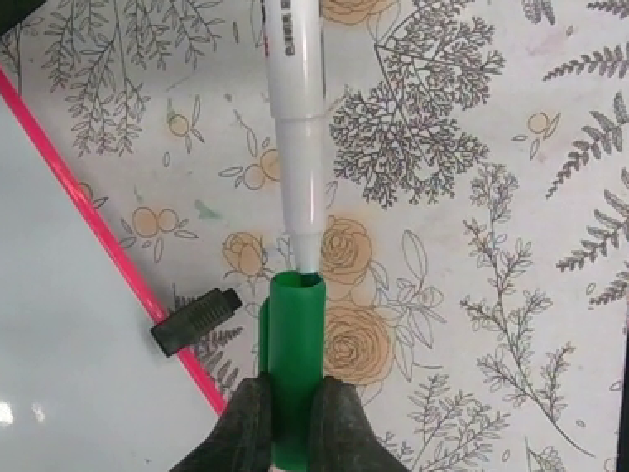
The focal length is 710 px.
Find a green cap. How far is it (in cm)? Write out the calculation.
Location: (295, 343)
Edges: (260, 370), (321, 372)
Apparent size = √((321 - 260)² + (372 - 370)²) = 61 px
Physical size ≈ 1.2 cm
Depth = focal length · physical size / apparent size = 710 · 1.2 / 61 = 14.0 cm
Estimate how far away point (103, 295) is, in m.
0.272
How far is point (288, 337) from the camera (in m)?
0.135
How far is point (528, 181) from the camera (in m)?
0.273
